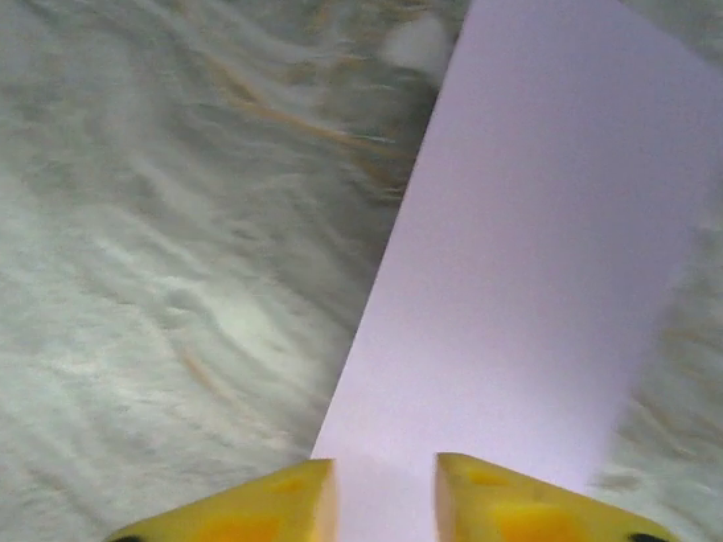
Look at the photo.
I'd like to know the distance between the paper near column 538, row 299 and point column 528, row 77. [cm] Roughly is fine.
6
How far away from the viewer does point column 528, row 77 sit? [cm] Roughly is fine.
15
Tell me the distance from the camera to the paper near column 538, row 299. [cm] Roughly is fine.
16
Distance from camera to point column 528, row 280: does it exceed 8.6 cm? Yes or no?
yes
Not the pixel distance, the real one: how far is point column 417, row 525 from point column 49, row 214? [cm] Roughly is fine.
14
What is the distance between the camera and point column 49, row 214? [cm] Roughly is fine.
15
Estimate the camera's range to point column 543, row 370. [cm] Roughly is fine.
16
